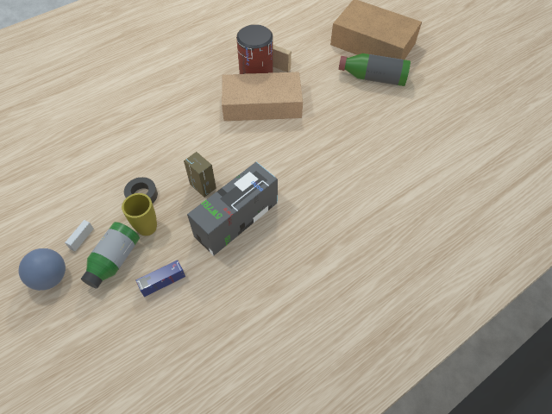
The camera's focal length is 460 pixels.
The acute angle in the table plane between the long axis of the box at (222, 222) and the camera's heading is 45°.
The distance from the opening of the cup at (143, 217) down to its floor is 2.7 inches.
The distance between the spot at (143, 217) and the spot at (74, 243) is 5.4 inches.
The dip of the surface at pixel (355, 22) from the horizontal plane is 0°.
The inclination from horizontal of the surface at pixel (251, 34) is 0°.
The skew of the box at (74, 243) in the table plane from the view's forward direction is 26°.
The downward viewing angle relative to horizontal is 57°.
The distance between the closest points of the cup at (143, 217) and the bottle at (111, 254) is 0.3 inches.
